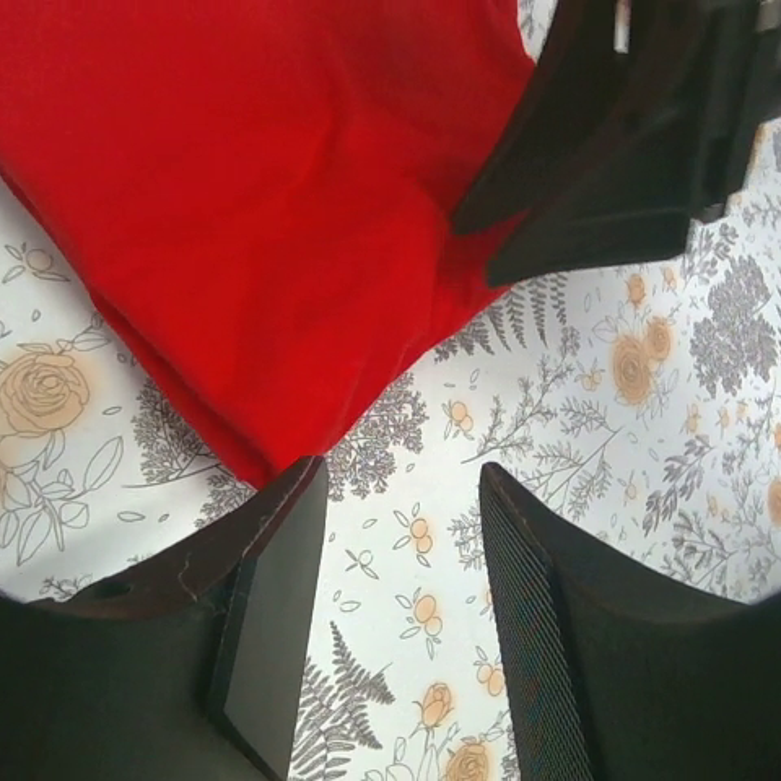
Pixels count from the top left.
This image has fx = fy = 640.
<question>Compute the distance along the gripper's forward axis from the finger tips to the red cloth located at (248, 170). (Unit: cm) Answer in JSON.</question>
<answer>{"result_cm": 13.3}</answer>
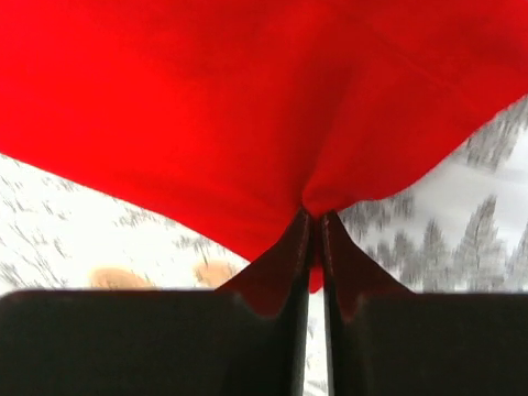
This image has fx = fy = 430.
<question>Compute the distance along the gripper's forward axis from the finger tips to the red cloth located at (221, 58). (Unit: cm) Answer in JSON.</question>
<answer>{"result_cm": 1.8}</answer>
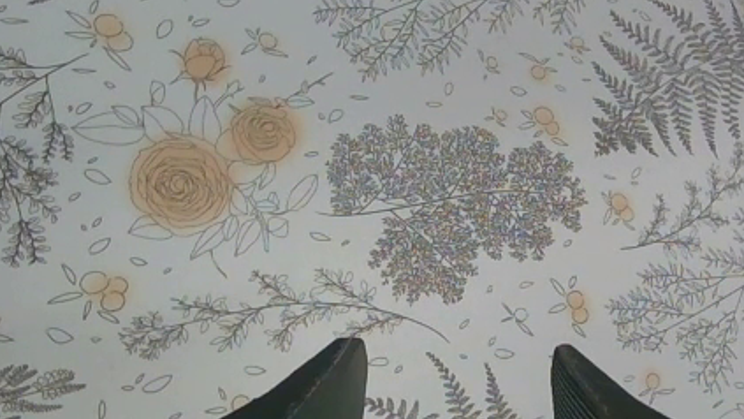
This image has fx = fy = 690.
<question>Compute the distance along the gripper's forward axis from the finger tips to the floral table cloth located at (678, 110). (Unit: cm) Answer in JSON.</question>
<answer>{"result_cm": 24.1}</answer>
